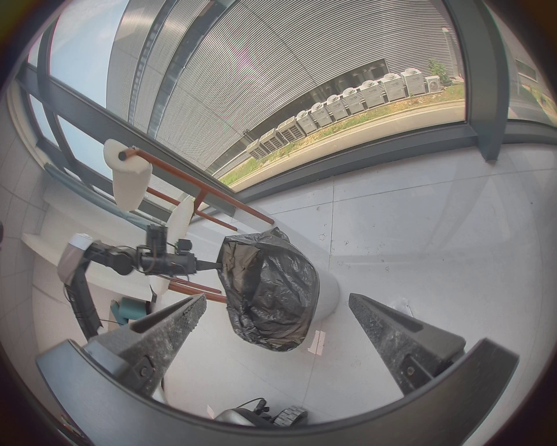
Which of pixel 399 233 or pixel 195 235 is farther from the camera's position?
pixel 195 235

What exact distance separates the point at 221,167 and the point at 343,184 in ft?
2.449

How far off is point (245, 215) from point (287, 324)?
0.841 metres

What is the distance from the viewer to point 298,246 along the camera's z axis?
0.640 meters

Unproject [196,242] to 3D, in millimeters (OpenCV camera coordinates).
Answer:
(-883, 202, 1517)

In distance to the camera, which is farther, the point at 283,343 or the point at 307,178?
the point at 307,178

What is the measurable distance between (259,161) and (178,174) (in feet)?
1.525

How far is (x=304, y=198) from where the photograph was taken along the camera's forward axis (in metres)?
0.729

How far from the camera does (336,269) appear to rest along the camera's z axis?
0.489 metres

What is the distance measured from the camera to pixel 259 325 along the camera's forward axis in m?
0.297

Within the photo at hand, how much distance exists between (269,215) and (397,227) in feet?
2.050

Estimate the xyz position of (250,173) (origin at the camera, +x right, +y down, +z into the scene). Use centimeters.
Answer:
(-17.4, -32.1, 93.3)

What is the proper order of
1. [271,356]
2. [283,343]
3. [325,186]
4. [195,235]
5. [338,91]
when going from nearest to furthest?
[283,343] → [338,91] → [271,356] → [325,186] → [195,235]

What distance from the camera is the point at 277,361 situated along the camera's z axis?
1.504 feet

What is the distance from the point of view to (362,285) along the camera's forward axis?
1.345 feet

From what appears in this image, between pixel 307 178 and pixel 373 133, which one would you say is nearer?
pixel 373 133

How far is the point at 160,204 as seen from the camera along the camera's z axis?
1766 millimetres

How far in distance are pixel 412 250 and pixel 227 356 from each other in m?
0.949

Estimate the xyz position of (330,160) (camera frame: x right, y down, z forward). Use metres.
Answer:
(0.244, -0.293, 0.649)

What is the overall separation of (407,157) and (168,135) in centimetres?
120.8

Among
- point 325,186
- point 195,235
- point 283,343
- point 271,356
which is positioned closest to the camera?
point 283,343

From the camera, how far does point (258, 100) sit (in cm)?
47.5

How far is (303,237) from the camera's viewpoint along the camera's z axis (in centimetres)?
63.8
